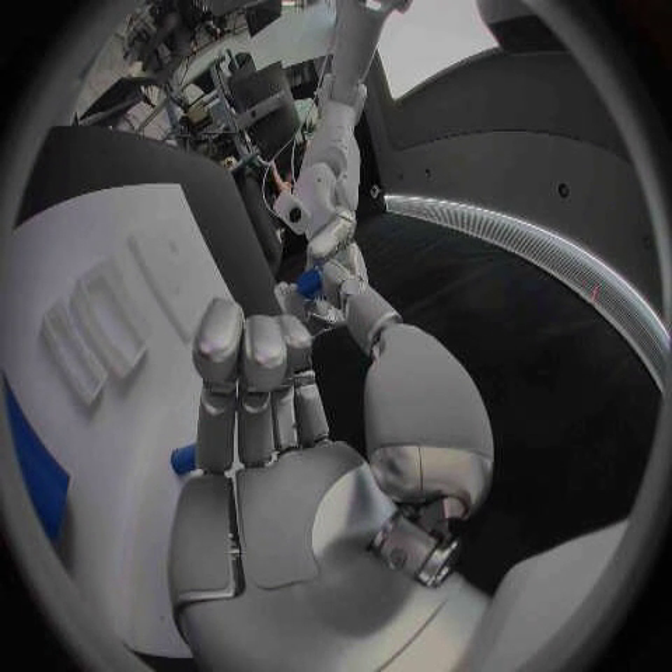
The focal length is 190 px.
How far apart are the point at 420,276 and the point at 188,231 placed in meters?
1.56

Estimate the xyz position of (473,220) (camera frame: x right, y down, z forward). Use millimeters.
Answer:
(1264, -806, 1280)

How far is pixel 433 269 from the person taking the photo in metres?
1.41

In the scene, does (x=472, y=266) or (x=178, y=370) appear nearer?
(x=178, y=370)

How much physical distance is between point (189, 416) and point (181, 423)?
0.51 inches

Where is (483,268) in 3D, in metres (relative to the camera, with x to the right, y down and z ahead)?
(1.182, -0.409, 1.153)

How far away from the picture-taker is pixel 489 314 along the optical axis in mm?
938

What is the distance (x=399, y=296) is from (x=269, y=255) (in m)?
1.06

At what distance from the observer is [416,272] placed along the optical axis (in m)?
1.48

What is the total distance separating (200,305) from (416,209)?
2.51 meters

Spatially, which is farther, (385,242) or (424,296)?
(385,242)

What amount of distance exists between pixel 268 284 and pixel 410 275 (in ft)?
4.19

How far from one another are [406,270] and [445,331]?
2.213ft

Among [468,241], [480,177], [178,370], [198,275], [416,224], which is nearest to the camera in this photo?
[178,370]

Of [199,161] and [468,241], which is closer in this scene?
[199,161]

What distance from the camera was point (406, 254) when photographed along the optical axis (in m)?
1.70

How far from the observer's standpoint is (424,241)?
1.71 meters

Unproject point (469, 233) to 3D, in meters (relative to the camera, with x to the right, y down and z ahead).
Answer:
(1.298, -0.759, 1.400)

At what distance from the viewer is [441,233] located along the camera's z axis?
166.9cm

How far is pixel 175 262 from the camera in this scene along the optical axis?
0.18m

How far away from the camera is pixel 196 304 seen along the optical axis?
205mm

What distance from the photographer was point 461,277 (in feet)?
3.98

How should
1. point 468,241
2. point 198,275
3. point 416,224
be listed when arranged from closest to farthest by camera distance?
point 198,275 < point 468,241 < point 416,224
